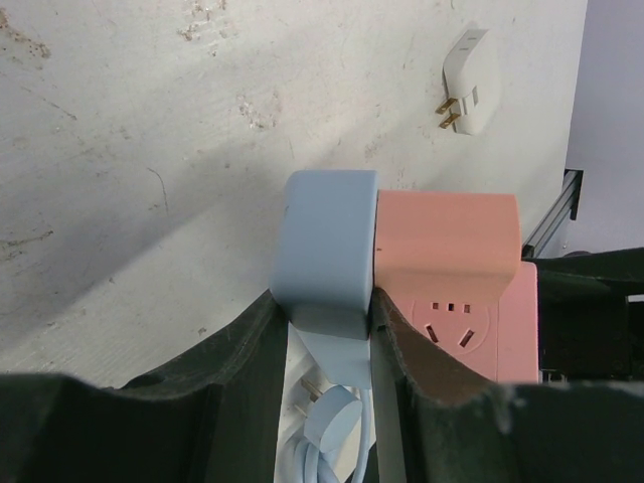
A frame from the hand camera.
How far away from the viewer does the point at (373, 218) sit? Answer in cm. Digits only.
12.3
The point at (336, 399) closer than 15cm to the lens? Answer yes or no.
No
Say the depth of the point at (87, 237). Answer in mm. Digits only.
154
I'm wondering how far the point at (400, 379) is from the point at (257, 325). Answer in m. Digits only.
0.044
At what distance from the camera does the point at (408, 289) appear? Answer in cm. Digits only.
14.2
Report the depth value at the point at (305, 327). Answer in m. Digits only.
0.138
